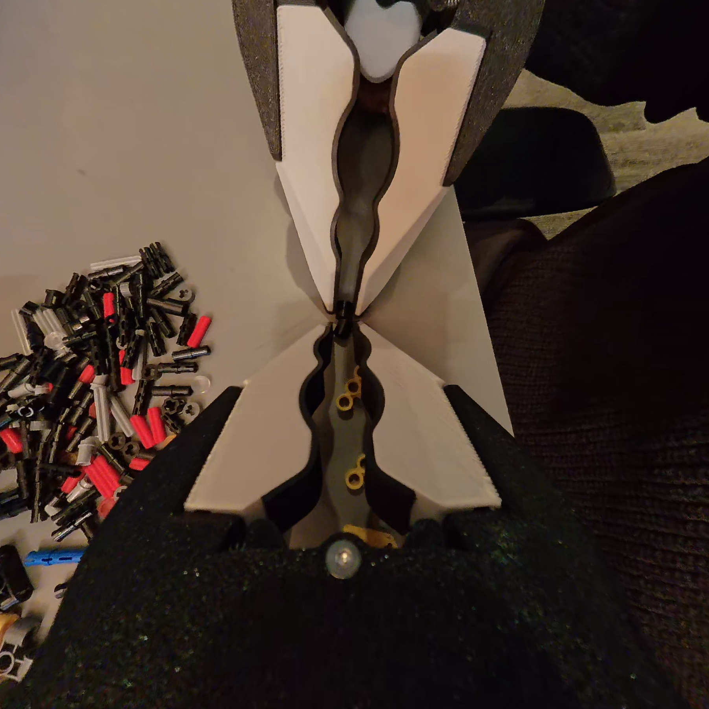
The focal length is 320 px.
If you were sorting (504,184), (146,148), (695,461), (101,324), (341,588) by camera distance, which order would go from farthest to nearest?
(504,184)
(146,148)
(101,324)
(695,461)
(341,588)

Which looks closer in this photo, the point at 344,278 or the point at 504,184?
the point at 344,278

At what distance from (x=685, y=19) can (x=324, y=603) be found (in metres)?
0.31

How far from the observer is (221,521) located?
0.06 metres

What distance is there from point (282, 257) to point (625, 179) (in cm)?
140.7

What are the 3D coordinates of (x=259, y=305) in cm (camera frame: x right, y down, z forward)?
(-4.7, -2.4, 15.6)

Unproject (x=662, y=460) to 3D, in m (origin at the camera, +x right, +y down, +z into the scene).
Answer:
(0.114, 0.039, 0.121)

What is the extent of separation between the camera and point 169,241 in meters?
0.16

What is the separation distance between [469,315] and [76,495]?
0.637ft

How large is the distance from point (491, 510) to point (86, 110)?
26.2 centimetres

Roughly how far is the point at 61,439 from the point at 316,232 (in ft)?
0.45

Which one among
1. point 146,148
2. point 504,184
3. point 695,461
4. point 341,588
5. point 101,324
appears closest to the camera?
point 341,588

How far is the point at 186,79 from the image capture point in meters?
0.18

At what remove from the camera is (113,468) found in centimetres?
13.2

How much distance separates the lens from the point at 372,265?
13.3 centimetres

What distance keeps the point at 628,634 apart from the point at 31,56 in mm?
330

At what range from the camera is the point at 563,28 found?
0.617 ft

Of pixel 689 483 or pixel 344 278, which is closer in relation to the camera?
pixel 689 483

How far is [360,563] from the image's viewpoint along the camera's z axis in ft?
0.17

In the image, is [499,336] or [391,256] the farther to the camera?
[499,336]

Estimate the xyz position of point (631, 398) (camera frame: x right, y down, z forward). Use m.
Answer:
(0.117, 0.018, 0.137)

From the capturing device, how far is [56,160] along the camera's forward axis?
0.16 meters

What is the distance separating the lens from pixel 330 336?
129 millimetres
